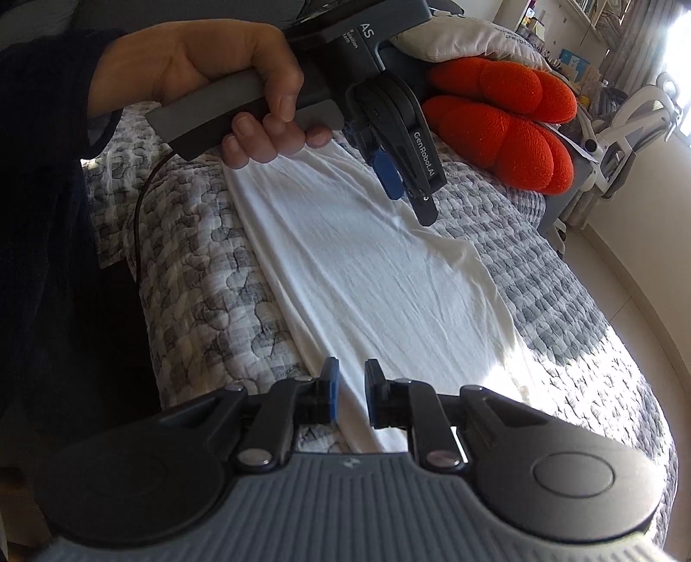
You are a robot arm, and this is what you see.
Prompt: Please tell me the depth of the point at (500, 128) as seen from the camera. I need it in centimetres. Number only.
Response: 48.2

Prompt: Camera distance of the point at (468, 138)? I need it in centimetres. Number only.
Response: 50.8

Prompt: I need to know which of the point at (446, 311) and the point at (538, 315) is farther from the camera.
Response: point at (538, 315)

Prompt: Give the depth of the point at (577, 208) relative to the camera. I need it in centimetres. Number only.
Response: 162.6

Prompt: Is the separation between the point at (343, 539) and the camera under 1.8 centimetres? Write 1 for yes and 0 for no.
Response: 0

Prompt: Depth reading at the point at (250, 387)? I need it in centimetres. Number only.
Response: 16.2

